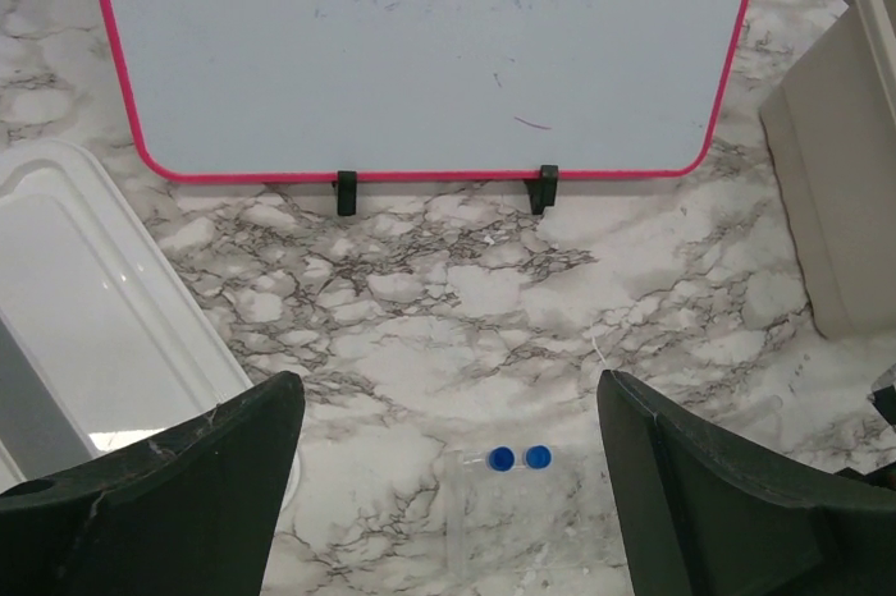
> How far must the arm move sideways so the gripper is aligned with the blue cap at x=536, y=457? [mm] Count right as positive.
40
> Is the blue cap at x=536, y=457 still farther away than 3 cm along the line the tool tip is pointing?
yes
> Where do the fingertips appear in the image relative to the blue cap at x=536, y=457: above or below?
above
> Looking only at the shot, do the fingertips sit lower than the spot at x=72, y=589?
no
